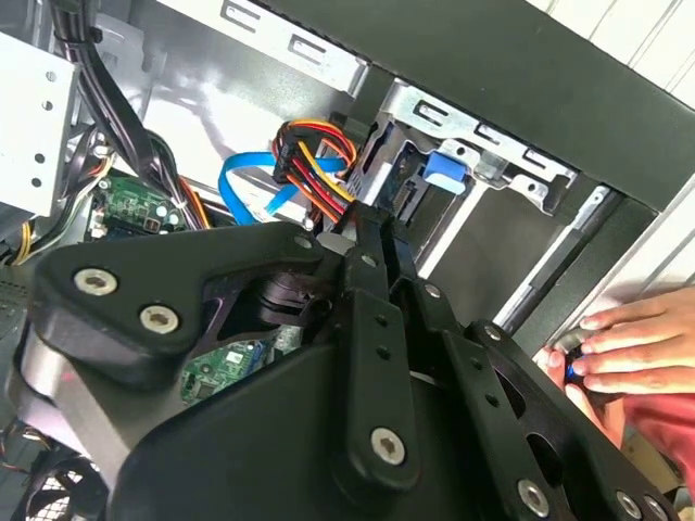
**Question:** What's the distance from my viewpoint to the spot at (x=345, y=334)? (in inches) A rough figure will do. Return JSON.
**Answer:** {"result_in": 3}

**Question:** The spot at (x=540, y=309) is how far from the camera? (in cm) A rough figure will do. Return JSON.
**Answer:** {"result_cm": 19}

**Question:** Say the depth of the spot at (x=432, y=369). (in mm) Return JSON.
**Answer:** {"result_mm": 101}

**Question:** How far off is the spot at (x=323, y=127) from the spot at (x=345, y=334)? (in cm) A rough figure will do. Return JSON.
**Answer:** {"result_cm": 15}

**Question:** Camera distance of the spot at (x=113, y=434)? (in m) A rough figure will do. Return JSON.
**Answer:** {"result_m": 0.06}

